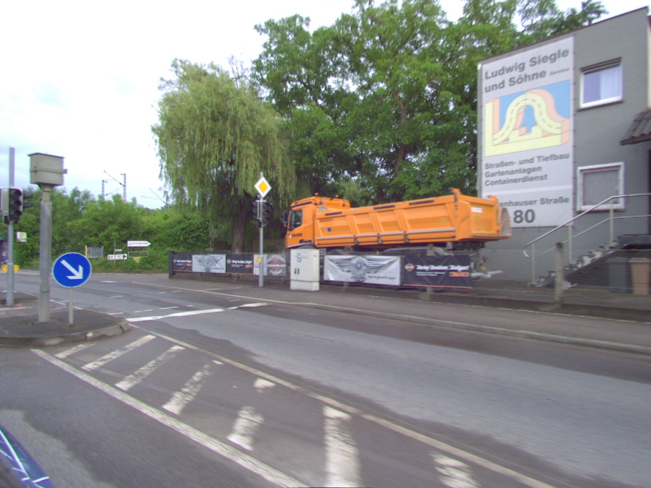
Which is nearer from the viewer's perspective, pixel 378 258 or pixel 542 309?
pixel 542 309

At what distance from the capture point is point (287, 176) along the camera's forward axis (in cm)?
2085

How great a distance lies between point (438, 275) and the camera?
1057 cm

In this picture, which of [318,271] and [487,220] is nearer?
[487,220]

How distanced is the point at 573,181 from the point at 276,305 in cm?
1016

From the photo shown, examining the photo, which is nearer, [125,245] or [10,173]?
[10,173]

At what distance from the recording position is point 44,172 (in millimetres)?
7468

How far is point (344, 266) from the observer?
12.8 meters

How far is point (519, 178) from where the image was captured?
1415 centimetres

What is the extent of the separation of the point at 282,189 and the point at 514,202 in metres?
12.5

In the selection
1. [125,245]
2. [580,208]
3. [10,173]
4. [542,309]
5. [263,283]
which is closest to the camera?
[542,309]

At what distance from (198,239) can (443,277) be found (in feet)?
113

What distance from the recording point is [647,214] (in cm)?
1167

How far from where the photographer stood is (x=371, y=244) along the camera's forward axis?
532 inches

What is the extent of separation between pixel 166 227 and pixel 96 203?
724 cm

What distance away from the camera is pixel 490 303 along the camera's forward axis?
9.57 metres

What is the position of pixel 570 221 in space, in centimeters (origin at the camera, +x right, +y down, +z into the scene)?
(791, -70, 1303)

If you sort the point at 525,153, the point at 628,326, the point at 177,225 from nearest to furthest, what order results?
the point at 628,326 → the point at 525,153 → the point at 177,225

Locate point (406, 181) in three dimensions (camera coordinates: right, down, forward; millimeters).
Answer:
(3993, -2993, 20043)

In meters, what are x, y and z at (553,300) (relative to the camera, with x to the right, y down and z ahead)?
(5.45, 1.30, 9.63)

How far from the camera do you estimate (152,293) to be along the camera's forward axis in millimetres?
15322

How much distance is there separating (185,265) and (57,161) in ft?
42.9

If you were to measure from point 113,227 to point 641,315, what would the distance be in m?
41.4
